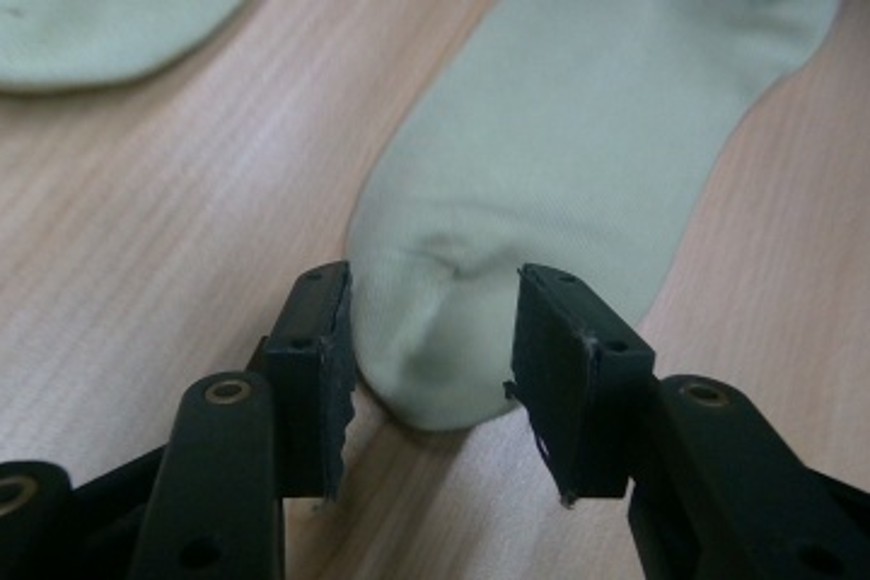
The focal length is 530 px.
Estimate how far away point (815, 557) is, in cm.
4.6
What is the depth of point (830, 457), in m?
0.126
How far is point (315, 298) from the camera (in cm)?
8.6
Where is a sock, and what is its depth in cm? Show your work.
Pixel: (544, 165)
Edge pixels: (431, 88), (675, 246)
Apparent span = √((675 - 431)² + (246 - 88)²) = 291 px
Actual span ≈ 7.6 cm
Distance from the camera = focal length · actual span / apparent span = 530 · 7.6 / 291 = 13.8 cm
